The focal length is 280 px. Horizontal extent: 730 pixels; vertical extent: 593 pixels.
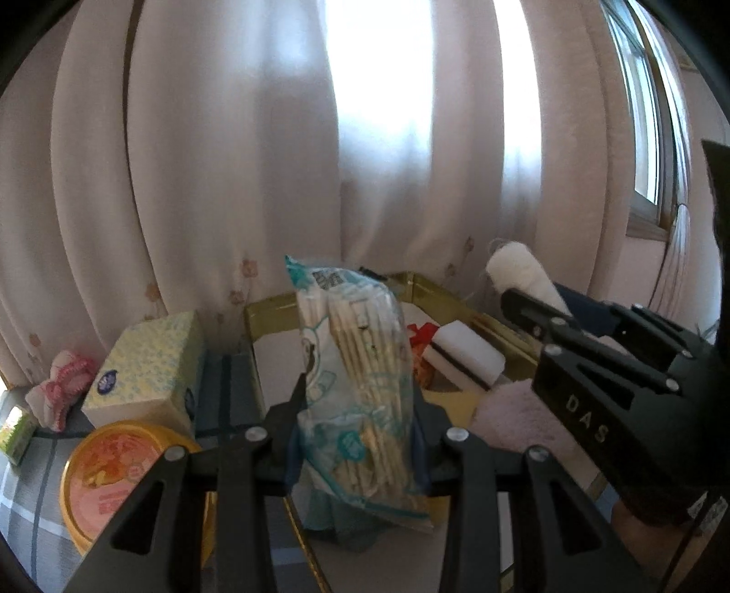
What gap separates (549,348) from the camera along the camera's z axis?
0.286 ft

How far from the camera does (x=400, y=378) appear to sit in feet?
0.325

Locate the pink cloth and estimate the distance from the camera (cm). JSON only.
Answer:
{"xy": [516, 415], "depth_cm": 14.7}

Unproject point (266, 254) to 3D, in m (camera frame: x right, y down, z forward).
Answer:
(-0.085, -0.054, 0.246)

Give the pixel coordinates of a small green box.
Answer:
(16, 433)

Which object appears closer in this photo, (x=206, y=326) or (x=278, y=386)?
(x=278, y=386)

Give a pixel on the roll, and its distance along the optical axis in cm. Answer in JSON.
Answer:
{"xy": [520, 269], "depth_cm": 13.9}

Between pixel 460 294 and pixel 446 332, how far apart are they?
0.162 m

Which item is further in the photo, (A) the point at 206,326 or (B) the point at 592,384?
(A) the point at 206,326

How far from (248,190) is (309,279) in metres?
0.149

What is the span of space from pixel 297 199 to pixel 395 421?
0.662 feet

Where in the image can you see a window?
[648,114]

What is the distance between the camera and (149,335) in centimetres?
20.7

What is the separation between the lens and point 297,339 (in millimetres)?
284

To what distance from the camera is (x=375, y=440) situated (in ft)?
0.283

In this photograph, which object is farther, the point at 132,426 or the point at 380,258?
the point at 380,258

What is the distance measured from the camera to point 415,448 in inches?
3.30

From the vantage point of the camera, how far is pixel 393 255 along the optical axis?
0.296m

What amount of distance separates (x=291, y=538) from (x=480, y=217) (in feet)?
1.104

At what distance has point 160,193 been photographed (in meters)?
0.179

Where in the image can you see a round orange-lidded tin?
(123, 475)

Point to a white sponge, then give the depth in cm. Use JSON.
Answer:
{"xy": [466, 351], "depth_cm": 17.9}

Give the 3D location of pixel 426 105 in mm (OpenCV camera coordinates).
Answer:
(66, -202, 210)
